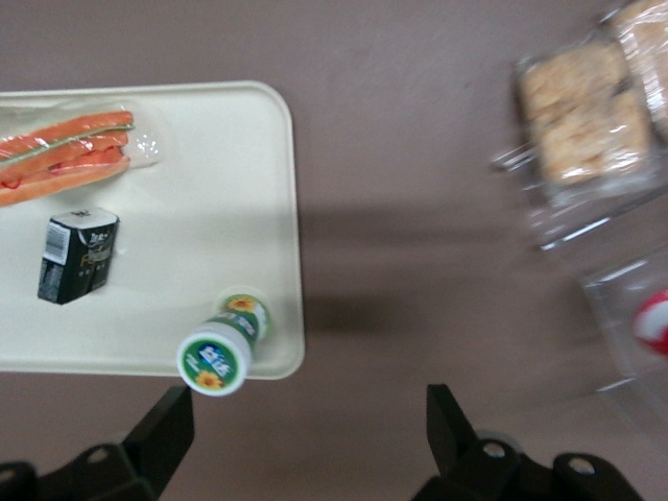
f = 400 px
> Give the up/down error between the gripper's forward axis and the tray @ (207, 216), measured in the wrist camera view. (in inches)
up by 2.3
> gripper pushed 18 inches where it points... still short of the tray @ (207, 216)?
No
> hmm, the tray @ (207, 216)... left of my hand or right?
left
